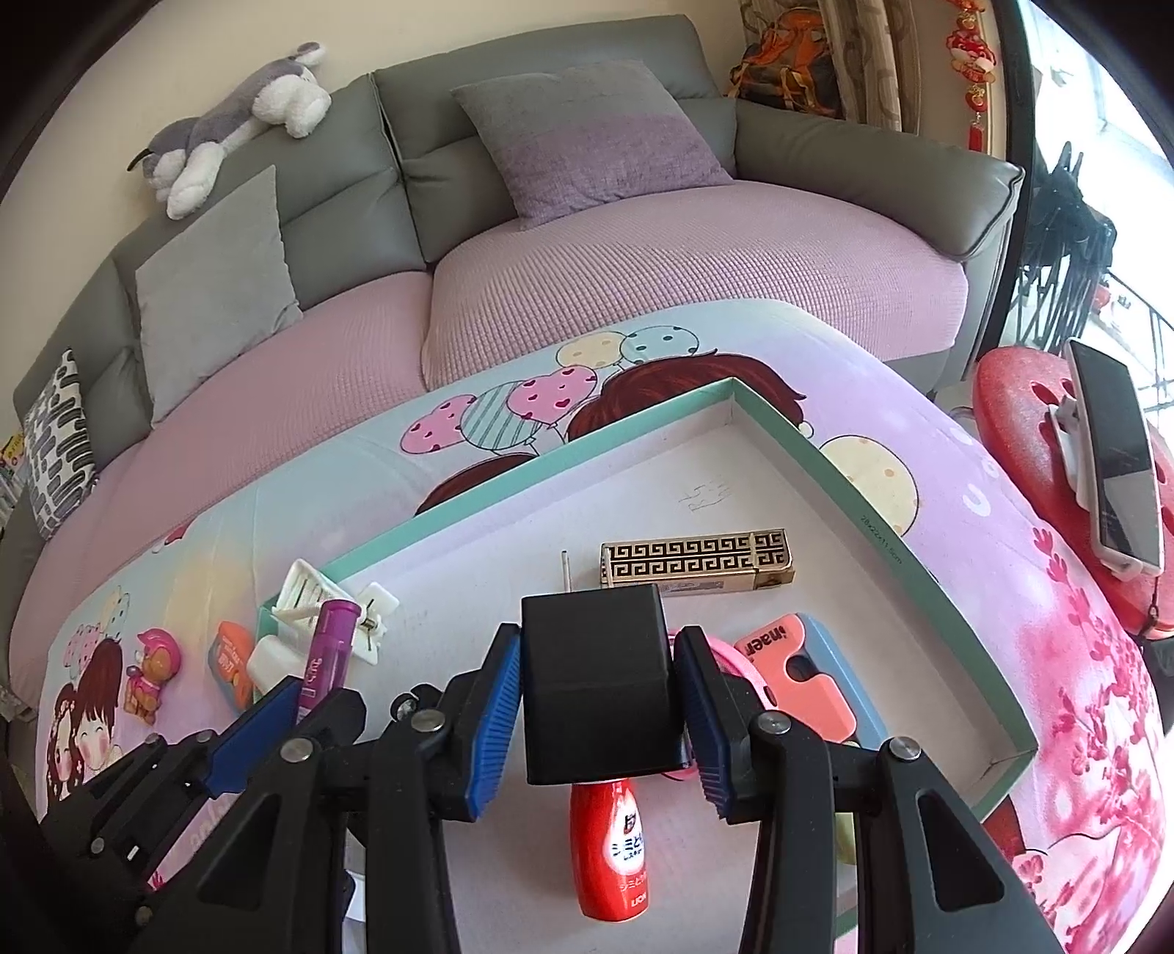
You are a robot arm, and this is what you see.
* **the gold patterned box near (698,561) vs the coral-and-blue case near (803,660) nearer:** The coral-and-blue case
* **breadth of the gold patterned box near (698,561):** 2.4 centimeters
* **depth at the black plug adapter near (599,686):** 10.6 centimeters
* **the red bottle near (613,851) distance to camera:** 10.3 centimeters
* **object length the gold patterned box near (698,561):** 8.1 centimeters
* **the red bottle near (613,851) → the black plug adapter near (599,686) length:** 5.4 centimeters
